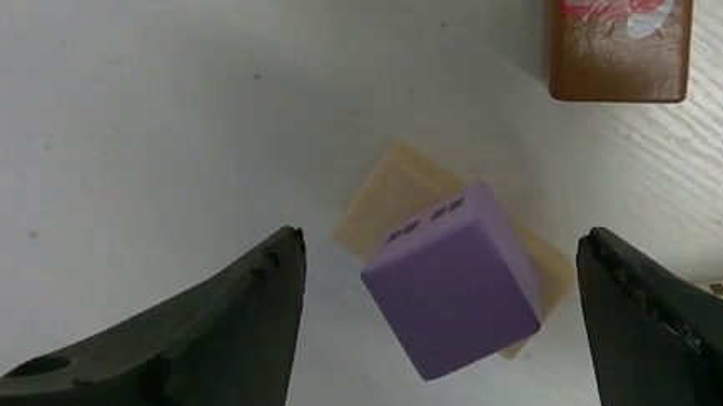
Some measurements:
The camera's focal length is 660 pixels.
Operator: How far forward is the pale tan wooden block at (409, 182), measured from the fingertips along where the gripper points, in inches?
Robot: 0.9
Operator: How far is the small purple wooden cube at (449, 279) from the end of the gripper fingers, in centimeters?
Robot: 1.0
